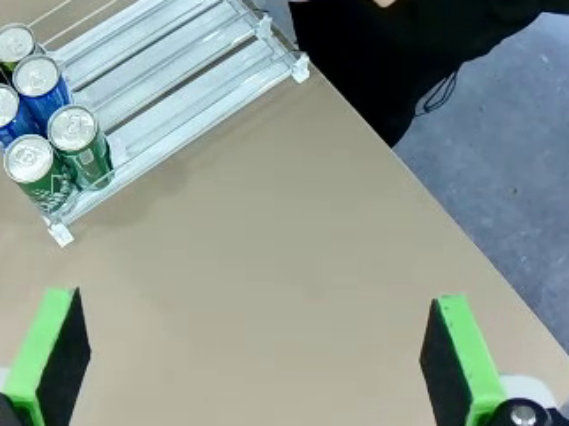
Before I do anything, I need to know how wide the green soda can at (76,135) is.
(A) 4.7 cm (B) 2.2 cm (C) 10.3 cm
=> (A) 4.7 cm
